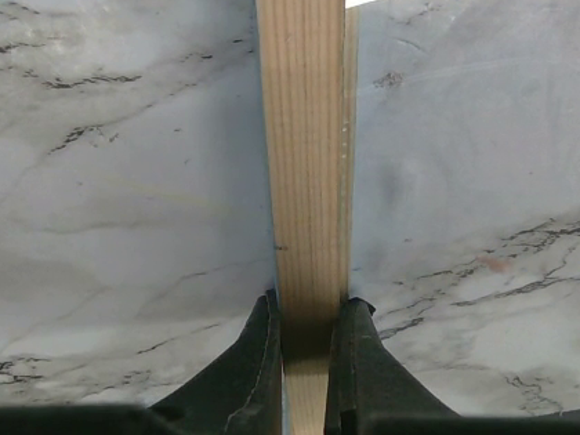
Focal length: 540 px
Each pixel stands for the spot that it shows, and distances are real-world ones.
Prompt: Let me check the distance from point (247,84) to point (488,169).
Response: approx. 6.2 cm

Prompt: Say which is nearer to the lens: point (84,64) or point (223,397).
Response: point (223,397)

Prompt: In this image, which is closer: point (247,84) or point (524,205)?
Response: point (247,84)

Prompt: What's farther from the viewpoint: point (522,264) or point (25,32)?
Response: point (522,264)

Prompt: What's the range from the camera to point (488,169)?
Response: approx. 13.1 cm

Prompt: How far would I have to move to get from point (223,397) to point (522,264) in a straight line?
Response: approx. 10.7 cm

